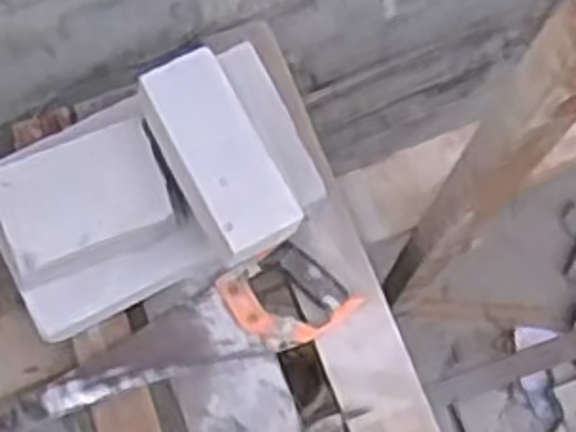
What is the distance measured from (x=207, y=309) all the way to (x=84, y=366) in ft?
0.497

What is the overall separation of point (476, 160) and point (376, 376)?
0.321 meters

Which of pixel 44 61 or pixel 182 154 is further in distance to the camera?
pixel 44 61

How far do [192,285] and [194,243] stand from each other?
0.089 metres

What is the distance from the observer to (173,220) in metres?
1.124

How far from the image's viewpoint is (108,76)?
4.349 ft

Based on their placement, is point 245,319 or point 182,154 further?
point 245,319

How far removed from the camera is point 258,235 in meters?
1.029

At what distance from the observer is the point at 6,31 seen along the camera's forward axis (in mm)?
1114

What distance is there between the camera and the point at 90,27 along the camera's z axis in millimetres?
1200

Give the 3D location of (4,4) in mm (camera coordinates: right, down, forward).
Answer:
(-282, -210, 1060)

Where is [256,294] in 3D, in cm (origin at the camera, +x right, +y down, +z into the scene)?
(-3.6, 8.8, 123.1)

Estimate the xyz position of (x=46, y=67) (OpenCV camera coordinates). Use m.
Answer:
(-0.278, -0.171, 1.234)

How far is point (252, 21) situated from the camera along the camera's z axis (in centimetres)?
135.0

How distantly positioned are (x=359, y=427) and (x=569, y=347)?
167.5cm

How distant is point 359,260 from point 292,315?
10.1cm

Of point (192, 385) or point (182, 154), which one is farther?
point (192, 385)

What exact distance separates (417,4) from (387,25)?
0.053 meters

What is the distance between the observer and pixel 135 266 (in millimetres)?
1145

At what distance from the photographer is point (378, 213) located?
1314mm

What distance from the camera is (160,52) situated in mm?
1324
